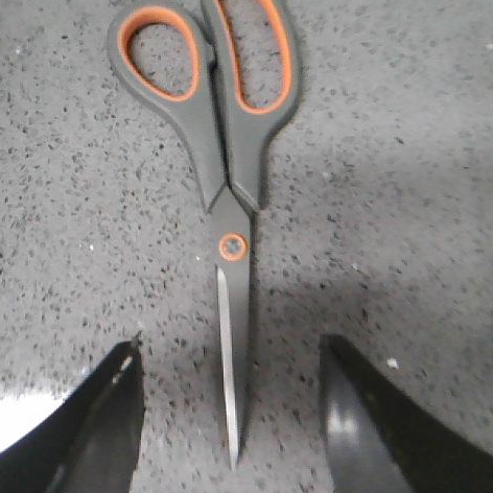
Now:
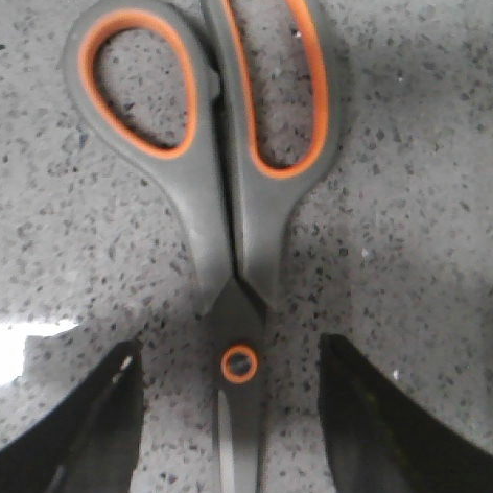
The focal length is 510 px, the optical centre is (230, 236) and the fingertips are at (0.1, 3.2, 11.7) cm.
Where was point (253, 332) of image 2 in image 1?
[242, 225]
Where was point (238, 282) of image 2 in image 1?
[230, 189]
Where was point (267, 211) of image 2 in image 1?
[249, 137]
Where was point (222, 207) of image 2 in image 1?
[218, 139]
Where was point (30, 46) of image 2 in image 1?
[84, 36]
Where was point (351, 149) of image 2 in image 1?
[311, 102]
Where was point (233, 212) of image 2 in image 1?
[225, 140]
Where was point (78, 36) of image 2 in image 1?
[118, 22]
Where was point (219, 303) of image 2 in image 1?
[217, 202]
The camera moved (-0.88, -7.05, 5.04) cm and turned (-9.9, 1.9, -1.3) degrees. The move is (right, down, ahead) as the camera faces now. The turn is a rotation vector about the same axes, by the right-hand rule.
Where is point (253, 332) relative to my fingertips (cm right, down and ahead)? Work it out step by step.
Match in image 1: (242, 225)
Lens distortion: small
Without the rotation = (242, 225) rotated by (9.9, -1.9, 1.3) degrees = (226, 136)
Parallax in y = 136 - 332 = -196 px
Pixels from centre = 136 - 236 = -100 px
Depth = (focal length * move down - pixels from centre * move ahead) / parallax = (510 * (-7.05) - (-100) * 5.04) / (-196) = (-3595.5 - (-504)) / (-196) = -3091.5 / (-196) = 15.8 cm
Right of the camera = (x - centre x) * depth / focal length = (253 - 230) * 15.8 / 510 = 0.7 cm
Down from the camera = (y - centre y) * depth / focal length = (332 - 236) * 15.8 / 510 = 3.0 cm
From the fingertips = (right, down, depth) - fingertips = (0.7, 3.0, 15.8) - (0.1, 3.2, 11.7) = (0.6, -0.2, 4.1) cm
Between the fingers? no
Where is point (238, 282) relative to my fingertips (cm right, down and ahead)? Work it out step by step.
Match in image 1: (230, 189)
Lens distortion: small
Without the rotation = (230, 189) rotated by (9.9, -1.9, 1.3) degrees = (215, 98)
Parallax in y = 98 - 282 = -184 px
Pixels from centre = 98 - 236 = -138 px
Depth = (focal length * move down - pixels from centre * move ahead) / parallax = (510 * (-7.05) - (-138) * 5.04) / (-184) = (-3595.5 - (-695.52)) / (-184) = -2899.98 / (-184) = 15.8 cm
Right of the camera = (x - centre x) * depth / focal length = (238 - 230) * 15.8 / 510 = 0.2 cm
Down from the camera = (y - centre y) * depth / focal length = (282 - 236) * 15.8 / 510 = 1.4 cm
From the fingertips = (right, down, depth) - fingertips = (0.2, 1.4, 15.8) - (0.1, 3.2, 11.7) = (0.1, -1.8, 4.1) cm
Between the fingers? no
